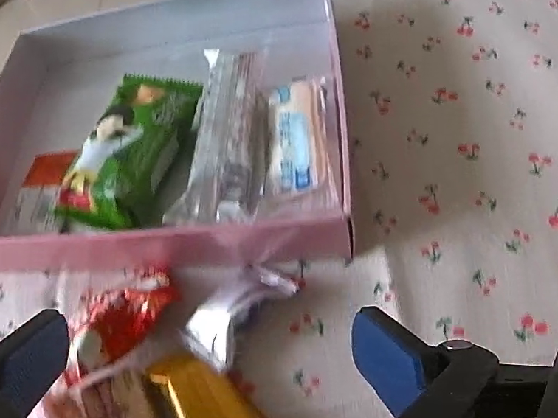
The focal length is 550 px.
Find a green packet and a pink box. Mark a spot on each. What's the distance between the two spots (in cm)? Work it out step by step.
Green packet: pixel (129, 150), depth ≈ 31.2 cm
Pink box: pixel (63, 70), depth ≈ 44.3 cm
Gap in the image plane ≈ 10.8 cm
Depth gap = 44.3 − 31.2 = 13.1 cm
Distance = √(gap in the image plane² + depth gap²) = √(10.8² + 13.1²) = 17.0 cm
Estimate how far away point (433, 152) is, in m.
0.307
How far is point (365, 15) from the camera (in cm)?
38.5
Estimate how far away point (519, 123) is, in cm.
29.6
